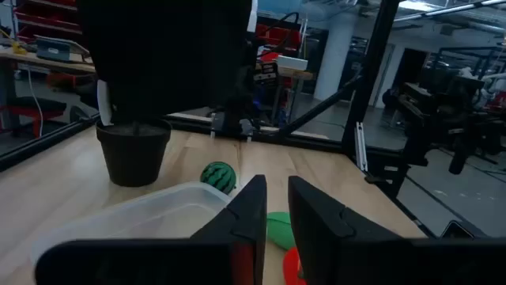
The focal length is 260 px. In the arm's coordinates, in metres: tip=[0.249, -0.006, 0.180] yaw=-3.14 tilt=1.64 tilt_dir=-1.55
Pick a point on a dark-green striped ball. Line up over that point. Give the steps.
Dark-green striped ball: pixel (218, 174)
Where the gripper would land: below the picture
Offset right in the picture ≈ -0.050 m
Offset up in the picture ≈ 0.305 m
Picture right, in the arm's axes = (cos(yaw), sin(yaw)) = (cos(-3.14), sin(-3.14)) = (-1.000, -0.002)
Picture up, in the arm's axes = (-sin(yaw), cos(yaw)) = (0.002, -1.000)
Move = offset right × picture right + offset up × picture up = -0.050 × (-1.000, -0.002) + 0.305 × (0.002, -1.000) = (0.051, -0.305) m
Goal = tip + move = (0.249, -0.006) + (0.051, -0.305) = (0.300, -0.311) m
Distance to move = √(0.051² + (-0.305)²) = 0.309 m
Already lined up (within 0.02 m)? 0.309 ≥ 0.02, so no
